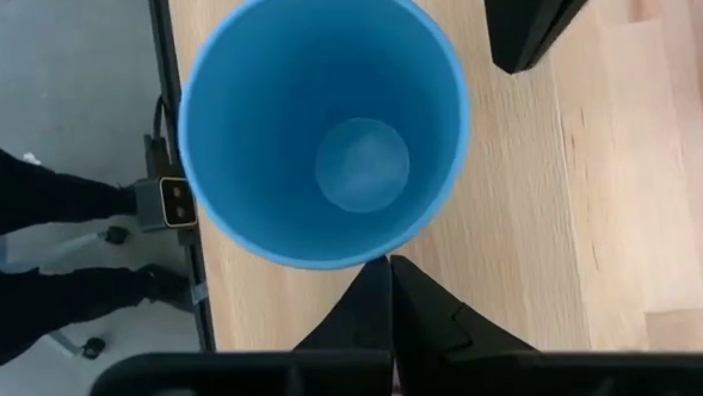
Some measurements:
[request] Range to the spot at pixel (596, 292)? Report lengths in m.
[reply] About 0.323 m
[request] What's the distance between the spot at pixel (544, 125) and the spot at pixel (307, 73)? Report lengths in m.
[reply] About 0.127 m
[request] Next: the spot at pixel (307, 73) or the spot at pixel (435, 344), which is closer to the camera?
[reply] The spot at pixel (435, 344)
